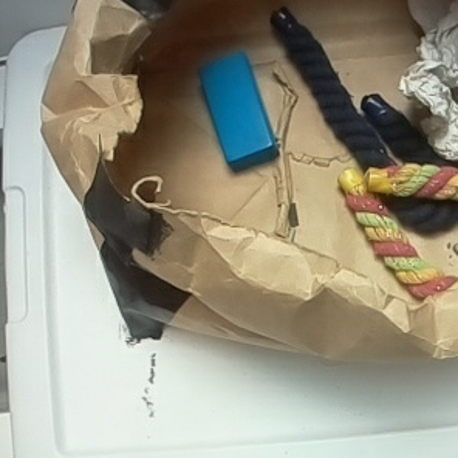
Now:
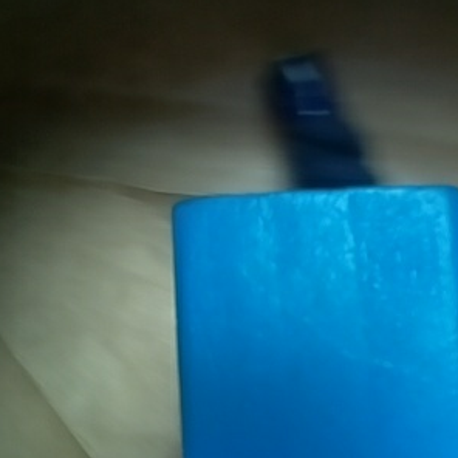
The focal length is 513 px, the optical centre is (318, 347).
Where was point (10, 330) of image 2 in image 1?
[201, 121]
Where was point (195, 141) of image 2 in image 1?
[253, 38]
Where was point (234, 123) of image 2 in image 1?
[265, 27]
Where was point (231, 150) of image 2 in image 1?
[267, 38]
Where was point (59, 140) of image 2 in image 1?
[202, 50]
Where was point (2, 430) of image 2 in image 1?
[206, 157]
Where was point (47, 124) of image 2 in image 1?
[196, 45]
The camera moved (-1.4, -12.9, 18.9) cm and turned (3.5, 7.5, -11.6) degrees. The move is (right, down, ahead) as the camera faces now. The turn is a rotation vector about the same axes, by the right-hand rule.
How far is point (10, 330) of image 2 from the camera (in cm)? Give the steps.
Same point in image 1: (201, 121)
Lens distortion: too large to triangulate
Estimated depth ≈ 11.2 cm
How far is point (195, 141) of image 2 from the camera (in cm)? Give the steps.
Same point in image 1: (253, 38)
Lens distortion: too large to triangulate
Estimated depth ≈ 11.7 cm
